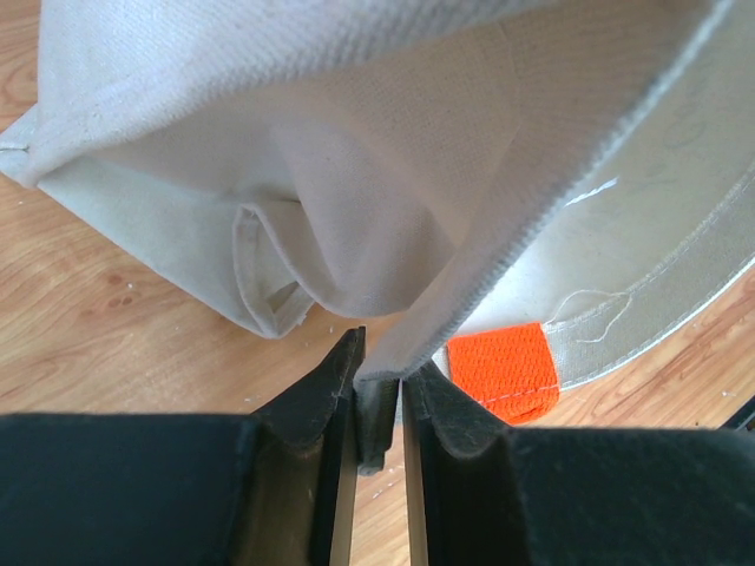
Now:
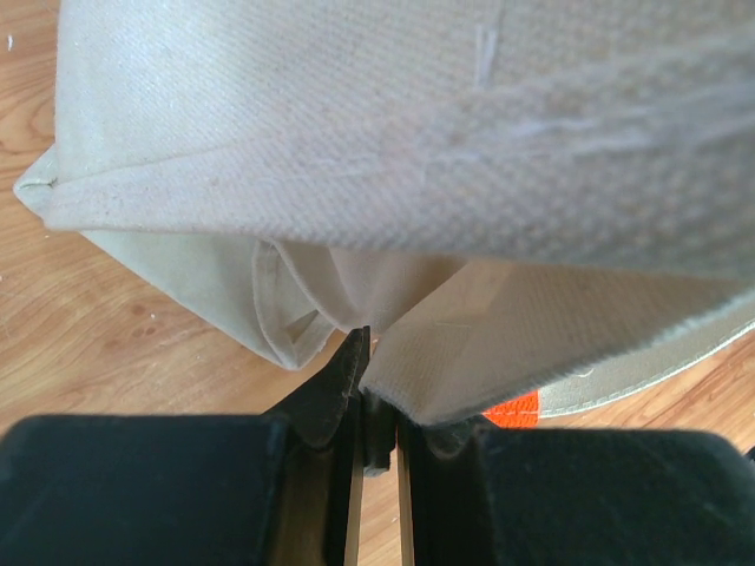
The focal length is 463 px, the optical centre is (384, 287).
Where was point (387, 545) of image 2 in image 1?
[369, 521]
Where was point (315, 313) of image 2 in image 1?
[296, 284]
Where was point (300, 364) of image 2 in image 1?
[280, 333]
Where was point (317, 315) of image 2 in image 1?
[298, 287]
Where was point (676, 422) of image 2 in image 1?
[650, 400]
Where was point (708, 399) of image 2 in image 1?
[679, 378]
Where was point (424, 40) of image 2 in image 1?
out of view
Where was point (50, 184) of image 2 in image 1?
[25, 149]
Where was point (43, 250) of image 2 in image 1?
[16, 216]
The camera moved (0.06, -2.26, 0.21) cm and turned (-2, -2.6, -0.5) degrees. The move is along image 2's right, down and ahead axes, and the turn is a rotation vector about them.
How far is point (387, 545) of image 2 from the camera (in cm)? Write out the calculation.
Same point in image 1: (369, 521)
Lens distortion: small
Without the rotation = (369, 521) rotated by (2, 2.6, 0.5) degrees = (388, 501)
Shift in y = 501 - 545 = -44 px
Pixels from centre = 501 - 287 = 214 px
Depth = (focal length * move down - pixels from centre * move ahead) / shift = (463 * (-2.26) - 214 * 0.21) / (-44) = (-1046.38 - 44.94) / (-44) = -1091.32 / (-44) = 24.8 cm
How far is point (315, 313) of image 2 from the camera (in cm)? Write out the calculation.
Same point in image 1: (296, 284)
Lens distortion: small
Without the rotation = (296, 284) rotated by (2, 2.6, 0.5) degrees = (318, 267)
Shift in y = 267 - 313 = -46 px
Pixels from centre = 267 - 287 = -20 px
Depth = (focal length * move down - pixels from centre * move ahead) / shift = (463 * (-2.26) - (-20) * 0.21) / (-46) = (-1046.38 - (-4.2)) / (-46) = -1042.18 / (-46) = 22.7 cm
